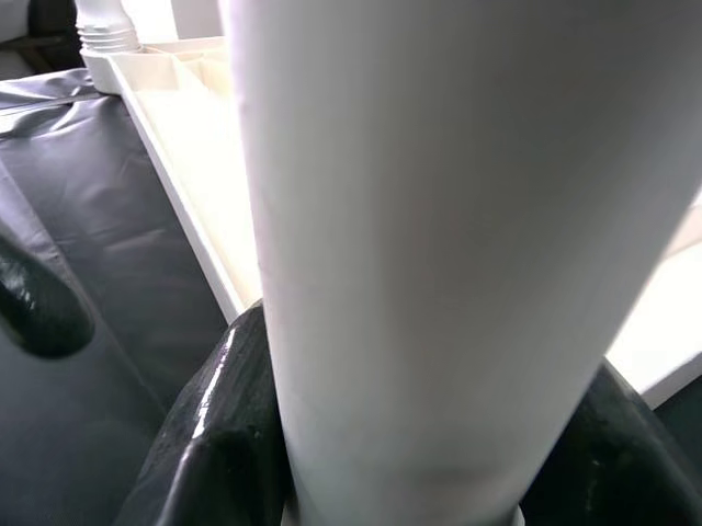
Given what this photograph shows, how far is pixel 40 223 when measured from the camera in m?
0.26

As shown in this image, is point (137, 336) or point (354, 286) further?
point (137, 336)

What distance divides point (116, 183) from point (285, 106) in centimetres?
29.9

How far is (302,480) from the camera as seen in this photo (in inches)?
2.41

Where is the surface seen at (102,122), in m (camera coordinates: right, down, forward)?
(-0.214, -0.117, 0.382)

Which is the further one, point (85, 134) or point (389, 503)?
point (85, 134)

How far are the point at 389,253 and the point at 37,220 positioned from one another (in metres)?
0.28

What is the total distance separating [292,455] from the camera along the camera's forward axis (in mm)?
62

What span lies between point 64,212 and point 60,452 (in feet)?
0.57

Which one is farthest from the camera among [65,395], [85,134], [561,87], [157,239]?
[85,134]

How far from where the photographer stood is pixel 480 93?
43 millimetres

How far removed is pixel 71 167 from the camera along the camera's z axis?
1.038 feet

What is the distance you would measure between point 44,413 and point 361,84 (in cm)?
17.0

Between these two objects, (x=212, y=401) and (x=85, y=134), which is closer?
(x=212, y=401)

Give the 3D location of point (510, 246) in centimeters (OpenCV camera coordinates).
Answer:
(1.8, -0.1, 5.0)

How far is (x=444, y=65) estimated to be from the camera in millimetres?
42

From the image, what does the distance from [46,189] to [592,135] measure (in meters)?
0.33

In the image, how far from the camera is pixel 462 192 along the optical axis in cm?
4.8

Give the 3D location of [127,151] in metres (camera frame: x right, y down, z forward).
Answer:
(-0.172, -0.082, 0.342)

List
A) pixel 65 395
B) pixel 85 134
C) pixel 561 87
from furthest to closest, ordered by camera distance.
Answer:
pixel 85 134 > pixel 65 395 > pixel 561 87

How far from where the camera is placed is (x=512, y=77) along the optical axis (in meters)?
0.04

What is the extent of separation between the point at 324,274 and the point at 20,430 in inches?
6.01

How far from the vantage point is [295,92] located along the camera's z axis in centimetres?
4.9
